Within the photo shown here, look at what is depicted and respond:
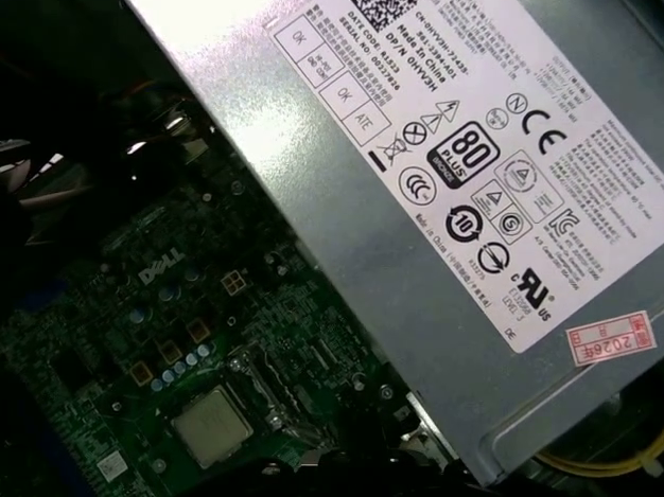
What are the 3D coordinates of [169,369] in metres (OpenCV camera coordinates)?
(-0.085, 0.063, 0.218)

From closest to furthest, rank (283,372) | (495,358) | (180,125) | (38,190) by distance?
(495,358) < (38,190) < (180,125) < (283,372)

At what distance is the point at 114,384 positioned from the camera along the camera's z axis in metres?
0.22

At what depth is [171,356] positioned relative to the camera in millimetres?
213

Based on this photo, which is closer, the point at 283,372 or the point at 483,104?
the point at 483,104

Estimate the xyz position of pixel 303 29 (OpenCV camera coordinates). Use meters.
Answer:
(-0.005, -0.043, 0.082)

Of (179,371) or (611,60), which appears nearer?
(611,60)

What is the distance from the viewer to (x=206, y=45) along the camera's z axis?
0.08m

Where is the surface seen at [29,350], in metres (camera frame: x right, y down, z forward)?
(-0.162, 0.054, 0.221)

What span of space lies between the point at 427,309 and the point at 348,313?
0.14 metres

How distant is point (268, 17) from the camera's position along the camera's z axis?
0.270ft

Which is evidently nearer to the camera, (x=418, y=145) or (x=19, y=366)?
(x=418, y=145)

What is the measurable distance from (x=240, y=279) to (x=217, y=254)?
0.068ft

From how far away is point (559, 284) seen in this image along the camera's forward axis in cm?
7.7

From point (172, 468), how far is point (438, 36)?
23.0 centimetres

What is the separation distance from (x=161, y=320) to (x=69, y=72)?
0.419 ft

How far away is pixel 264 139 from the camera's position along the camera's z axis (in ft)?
0.27

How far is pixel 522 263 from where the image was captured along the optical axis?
78mm

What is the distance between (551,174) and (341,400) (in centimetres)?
16.9

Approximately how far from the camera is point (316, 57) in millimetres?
81

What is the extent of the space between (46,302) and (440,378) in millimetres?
227

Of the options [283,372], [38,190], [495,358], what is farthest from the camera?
[283,372]

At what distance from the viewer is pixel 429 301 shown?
7.8 centimetres
